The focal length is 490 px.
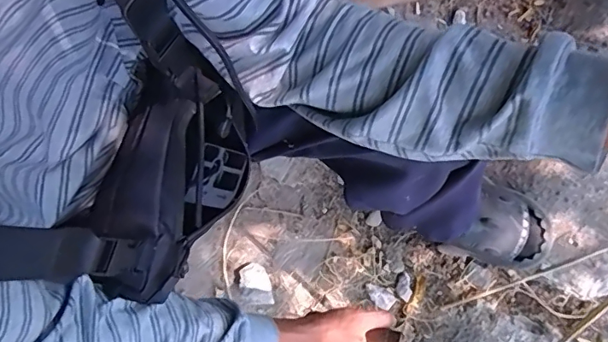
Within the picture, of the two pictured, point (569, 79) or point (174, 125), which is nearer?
point (569, 79)

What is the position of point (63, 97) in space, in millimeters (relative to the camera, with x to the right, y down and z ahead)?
(-226, -69, 463)

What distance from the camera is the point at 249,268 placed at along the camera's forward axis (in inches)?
36.13

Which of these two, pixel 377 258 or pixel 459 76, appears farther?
pixel 377 258

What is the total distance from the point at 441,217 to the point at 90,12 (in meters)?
0.510

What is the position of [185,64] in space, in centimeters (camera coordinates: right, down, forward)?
(-9.9, -8.9, 41.4)

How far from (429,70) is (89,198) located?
40.5 centimetres

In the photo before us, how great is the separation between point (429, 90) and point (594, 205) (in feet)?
2.247

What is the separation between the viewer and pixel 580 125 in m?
0.295

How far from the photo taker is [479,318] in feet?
2.814

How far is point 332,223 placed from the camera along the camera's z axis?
3.100 feet

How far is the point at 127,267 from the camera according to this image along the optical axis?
415 millimetres

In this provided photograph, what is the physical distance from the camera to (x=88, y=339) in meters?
0.423

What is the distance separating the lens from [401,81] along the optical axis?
344mm

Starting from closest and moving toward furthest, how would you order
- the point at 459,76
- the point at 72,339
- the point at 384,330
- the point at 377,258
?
the point at 459,76
the point at 72,339
the point at 384,330
the point at 377,258

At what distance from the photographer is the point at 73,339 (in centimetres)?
41.5

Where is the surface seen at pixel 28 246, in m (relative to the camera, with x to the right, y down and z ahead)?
(-0.178, 0.049, 0.320)

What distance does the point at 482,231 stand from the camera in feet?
2.720

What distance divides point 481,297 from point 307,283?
315mm

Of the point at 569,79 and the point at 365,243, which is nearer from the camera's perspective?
the point at 569,79

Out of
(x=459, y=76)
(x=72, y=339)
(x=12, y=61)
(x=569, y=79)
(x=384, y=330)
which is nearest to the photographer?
(x=569, y=79)

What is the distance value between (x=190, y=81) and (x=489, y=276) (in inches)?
27.31

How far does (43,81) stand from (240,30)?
0.599 feet
